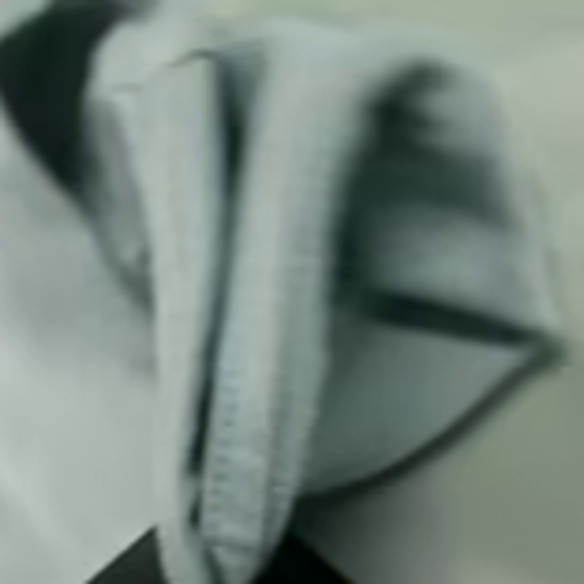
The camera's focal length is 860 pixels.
I want to know how far the point at x=394, y=413 is from the camera. A rough figure will do. Reply in plain English.
The point at x=394, y=413 sits about 6 inches away.

In this image, is the point at x=357, y=391 over 5 inches away from the camera? Return a boolean.
true

Estimate how far from the lens the point at x=488, y=260 is. A rough figure will do. Reply in plain English.
About 6 inches.

What's the camera's distance to the point at x=477, y=417? A rough figure will do. Reply in plain English.
Roughly 6 inches.

Give me the range from the camera to the point at x=406, y=559. A rough figure will do. Reply in plain English.
Roughly 7 inches from the viewpoint.

Please report the distance between the lens and the point at x=548, y=436. A rough figure will do. Reply in plain English.
About 6 inches from the camera.

